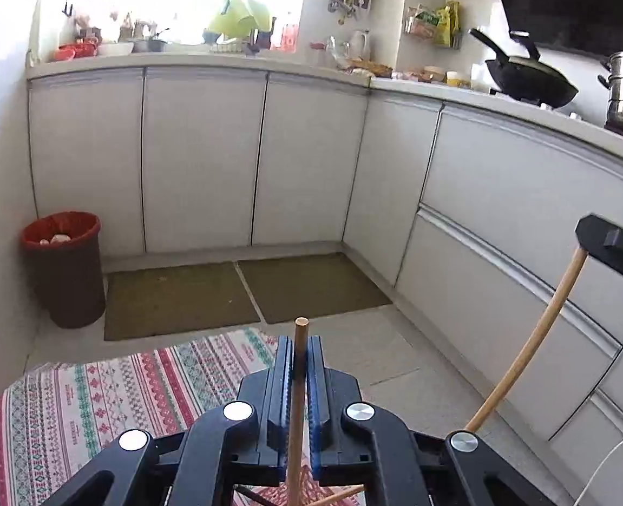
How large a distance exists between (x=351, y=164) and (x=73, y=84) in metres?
1.039

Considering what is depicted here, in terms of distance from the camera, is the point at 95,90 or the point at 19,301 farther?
the point at 95,90

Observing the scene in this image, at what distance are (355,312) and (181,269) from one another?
0.657 metres

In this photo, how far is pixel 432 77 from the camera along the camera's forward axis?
135.8cm

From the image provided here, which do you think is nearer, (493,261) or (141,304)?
(493,261)

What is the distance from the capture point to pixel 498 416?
0.760 metres

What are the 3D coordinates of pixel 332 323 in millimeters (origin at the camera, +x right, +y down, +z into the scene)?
(69, 228, 1063)

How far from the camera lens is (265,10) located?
1.126 m

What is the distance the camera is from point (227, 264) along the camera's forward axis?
1276 mm

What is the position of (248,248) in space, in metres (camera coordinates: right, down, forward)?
(-0.246, -0.020, 1.287)

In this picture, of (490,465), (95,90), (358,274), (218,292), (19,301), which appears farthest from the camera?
(358,274)

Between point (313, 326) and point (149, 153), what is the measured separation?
0.761 meters

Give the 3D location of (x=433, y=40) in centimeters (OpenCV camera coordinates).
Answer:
(59.8, -103.5, 130.6)

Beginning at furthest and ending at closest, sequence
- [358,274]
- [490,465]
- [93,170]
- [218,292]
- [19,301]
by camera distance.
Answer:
[358,274]
[218,292]
[93,170]
[19,301]
[490,465]

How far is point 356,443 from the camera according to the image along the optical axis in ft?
0.219

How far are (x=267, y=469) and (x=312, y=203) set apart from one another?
1.254 m

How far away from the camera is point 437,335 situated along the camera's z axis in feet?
3.256

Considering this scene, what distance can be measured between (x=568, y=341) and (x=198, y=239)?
117.8 cm

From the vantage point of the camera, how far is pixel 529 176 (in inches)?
25.19

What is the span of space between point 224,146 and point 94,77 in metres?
0.500

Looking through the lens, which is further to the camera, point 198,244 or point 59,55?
point 198,244

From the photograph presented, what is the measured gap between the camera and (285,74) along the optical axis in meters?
1.002

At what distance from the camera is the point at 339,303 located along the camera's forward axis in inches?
45.86
